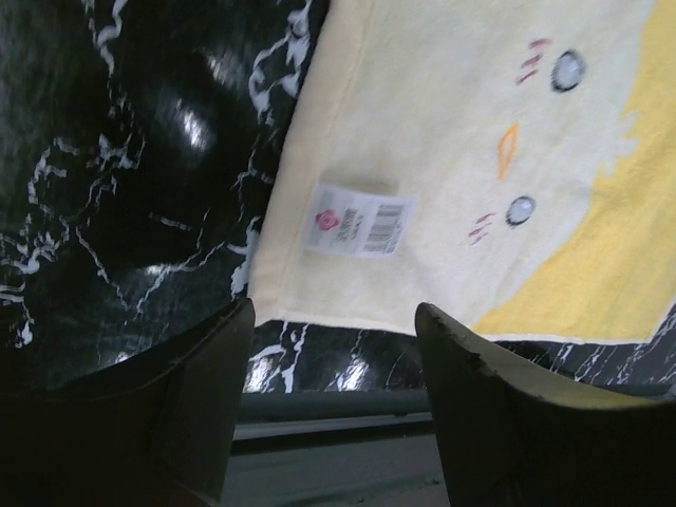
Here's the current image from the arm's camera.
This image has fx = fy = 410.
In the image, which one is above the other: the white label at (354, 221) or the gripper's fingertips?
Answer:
The white label at (354, 221) appears above the gripper's fingertips in the image.
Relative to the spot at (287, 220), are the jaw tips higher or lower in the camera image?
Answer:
The jaw tips are lower in the camera image.
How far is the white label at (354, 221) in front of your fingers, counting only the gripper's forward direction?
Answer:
4.1 centimetres ahead.
